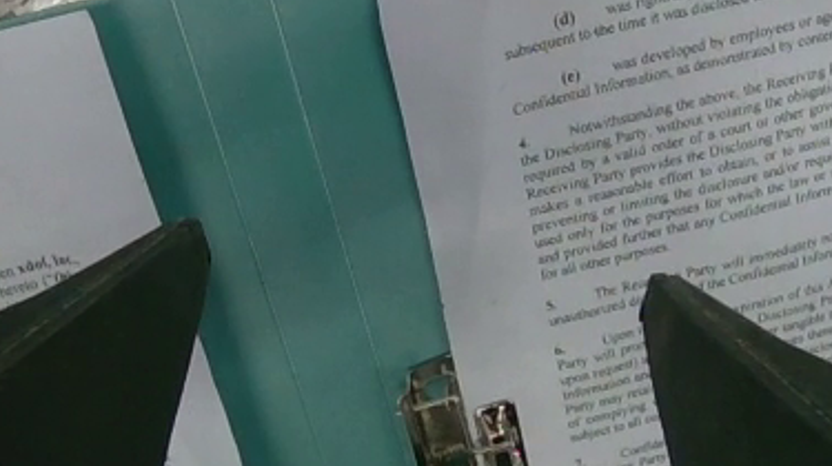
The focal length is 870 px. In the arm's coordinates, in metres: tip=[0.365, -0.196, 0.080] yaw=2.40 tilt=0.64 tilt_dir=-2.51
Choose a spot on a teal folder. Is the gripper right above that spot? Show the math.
Teal folder: at (247, 65)
Where the gripper would land: (384, 206)
Gap right in the image ≈ -0.030 m
Gap up in the image ≈ 0.035 m
Image right, in the arm's axes = (cos(yaw), sin(yaw)) = (cos(2.40), sin(2.40)) = (-0.737, 0.675)
Image up, in the arm's axes = (-sin(yaw), cos(yaw)) = (-0.675, -0.737)
Move = gap right × image right + gap up × image up = -0.030 × (-0.737, 0.675) + 0.035 × (-0.675, -0.737) = (-0.002, -0.046) m
Target = tip + move = (0.365, -0.196) + (-0.002, -0.046) = (0.363, -0.242) m
Distance to move = √((-0.002)² + (-0.046)²) = 0.046 m
Lined up (within 0.02 m)? 0.046 ≥ 0.02, so no
